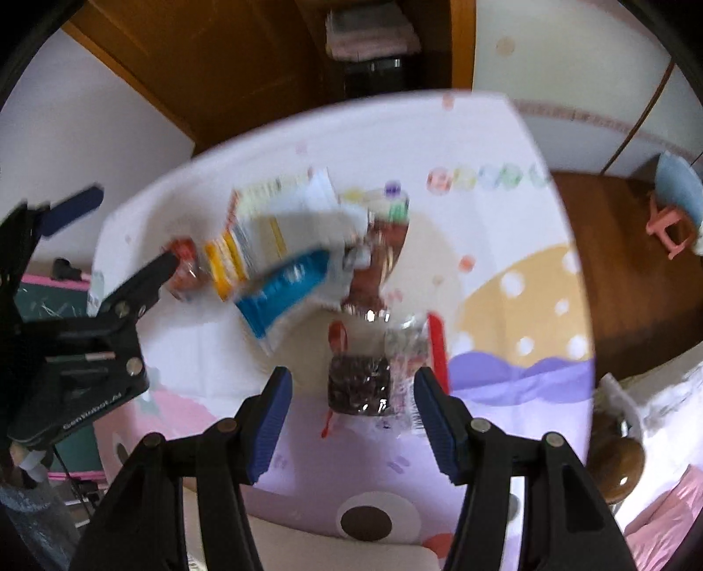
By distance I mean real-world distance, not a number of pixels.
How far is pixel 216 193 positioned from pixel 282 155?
0.08 meters

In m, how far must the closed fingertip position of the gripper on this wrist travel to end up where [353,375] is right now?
0.04

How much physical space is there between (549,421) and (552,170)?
3.642 feet

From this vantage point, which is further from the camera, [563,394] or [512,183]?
[512,183]

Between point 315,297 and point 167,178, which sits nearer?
point 315,297

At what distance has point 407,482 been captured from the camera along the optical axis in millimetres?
157

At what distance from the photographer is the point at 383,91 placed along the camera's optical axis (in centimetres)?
69.5

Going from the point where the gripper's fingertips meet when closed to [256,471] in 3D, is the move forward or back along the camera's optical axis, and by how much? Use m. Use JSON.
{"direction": "back", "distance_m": 0.063}

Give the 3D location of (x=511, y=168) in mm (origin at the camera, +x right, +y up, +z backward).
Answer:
(133, 112, -175)

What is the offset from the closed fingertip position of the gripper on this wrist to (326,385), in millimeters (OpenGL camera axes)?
(-19, -22, -53)

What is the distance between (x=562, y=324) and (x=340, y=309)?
0.16m

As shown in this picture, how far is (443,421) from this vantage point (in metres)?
0.08

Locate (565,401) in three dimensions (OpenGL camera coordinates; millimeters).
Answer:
(154, -71, -138)

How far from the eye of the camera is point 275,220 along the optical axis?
6.69 inches

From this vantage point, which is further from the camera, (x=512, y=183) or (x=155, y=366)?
(x=155, y=366)

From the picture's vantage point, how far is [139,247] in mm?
270

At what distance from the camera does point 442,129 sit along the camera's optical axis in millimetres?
195

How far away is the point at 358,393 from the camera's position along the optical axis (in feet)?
0.53

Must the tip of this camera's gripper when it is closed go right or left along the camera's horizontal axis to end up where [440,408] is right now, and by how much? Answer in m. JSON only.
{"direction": "right", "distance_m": 0.030}

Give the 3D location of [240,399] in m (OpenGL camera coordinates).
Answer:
(-0.091, -0.079, -0.197)

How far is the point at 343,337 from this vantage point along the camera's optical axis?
0.18m

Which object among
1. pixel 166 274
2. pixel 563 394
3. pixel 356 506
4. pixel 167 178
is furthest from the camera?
pixel 167 178

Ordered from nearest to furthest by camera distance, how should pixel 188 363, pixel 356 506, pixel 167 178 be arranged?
pixel 356 506 < pixel 188 363 < pixel 167 178

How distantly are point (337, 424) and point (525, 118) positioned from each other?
91.4 cm

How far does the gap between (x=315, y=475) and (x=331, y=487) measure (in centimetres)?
1.5

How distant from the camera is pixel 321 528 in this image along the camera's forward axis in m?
0.16

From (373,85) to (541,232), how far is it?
0.84 metres
